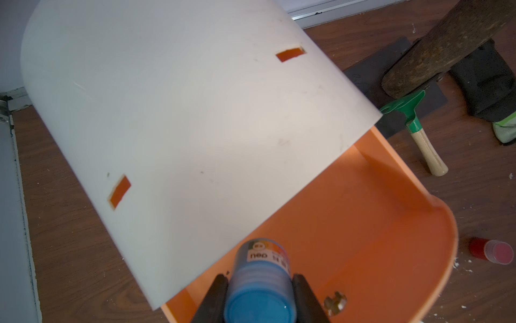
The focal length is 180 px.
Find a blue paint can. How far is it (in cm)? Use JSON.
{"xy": [261, 281], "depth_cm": 7.7}
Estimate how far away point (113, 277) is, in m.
0.321
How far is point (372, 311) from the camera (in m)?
0.103
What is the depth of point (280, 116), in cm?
9.1
